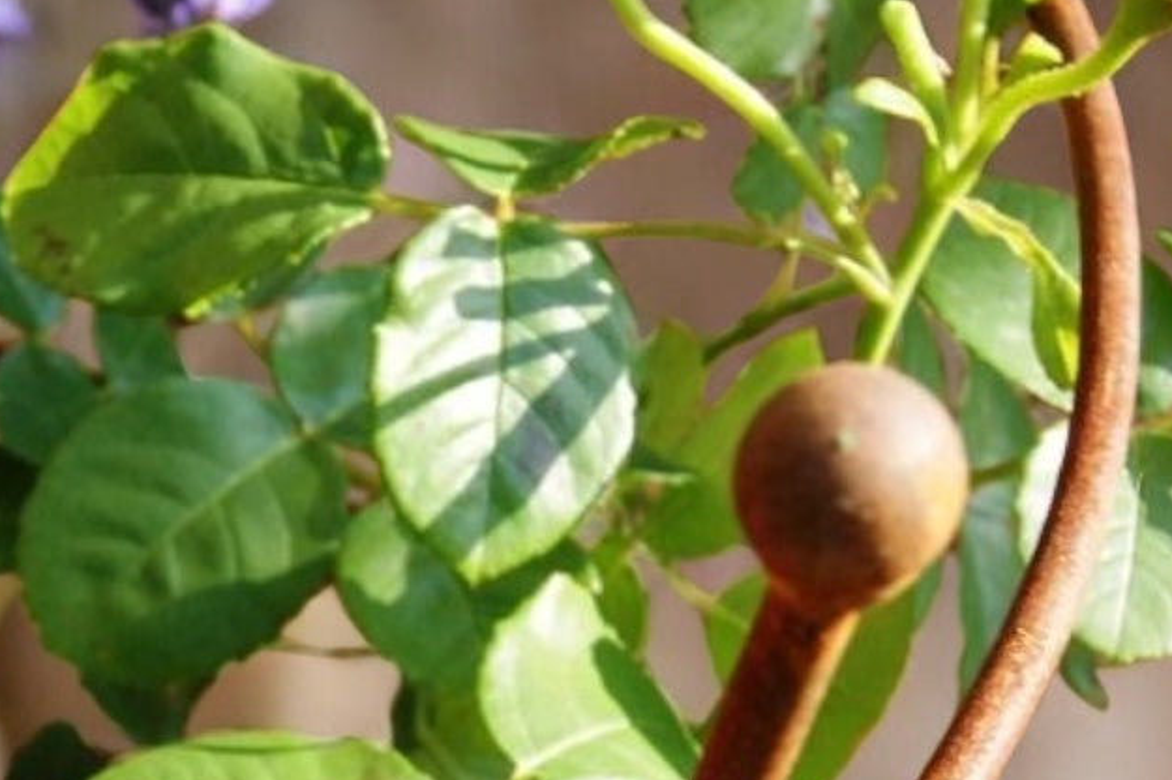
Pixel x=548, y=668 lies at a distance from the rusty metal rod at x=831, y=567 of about 8 inches.
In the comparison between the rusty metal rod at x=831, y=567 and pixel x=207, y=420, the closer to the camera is the rusty metal rod at x=831, y=567.
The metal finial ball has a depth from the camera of 14 inches.
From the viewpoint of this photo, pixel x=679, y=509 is 24 inches away.
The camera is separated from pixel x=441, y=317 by 21 inches.
